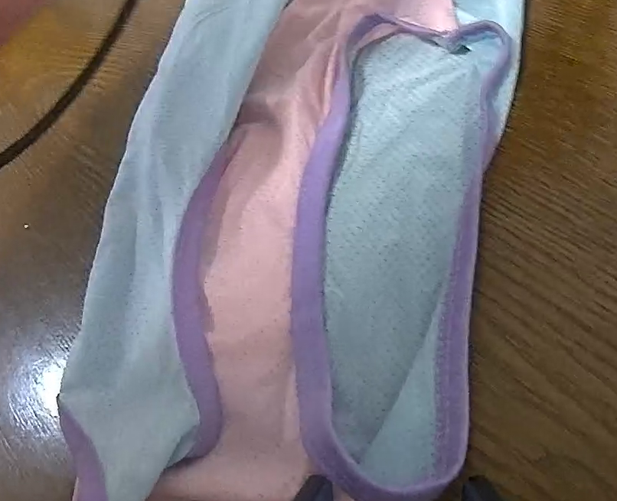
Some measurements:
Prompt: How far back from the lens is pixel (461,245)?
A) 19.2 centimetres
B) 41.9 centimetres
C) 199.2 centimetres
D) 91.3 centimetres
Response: A

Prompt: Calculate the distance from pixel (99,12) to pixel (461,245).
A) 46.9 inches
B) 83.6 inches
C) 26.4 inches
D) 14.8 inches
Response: D

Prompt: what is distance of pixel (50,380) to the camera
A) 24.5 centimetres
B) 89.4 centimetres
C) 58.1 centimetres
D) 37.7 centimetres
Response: A

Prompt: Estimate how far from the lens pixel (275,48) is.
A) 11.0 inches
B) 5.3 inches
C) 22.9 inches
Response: A

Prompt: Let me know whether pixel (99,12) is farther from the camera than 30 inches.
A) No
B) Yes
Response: A

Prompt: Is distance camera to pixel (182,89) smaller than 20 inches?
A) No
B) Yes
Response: B

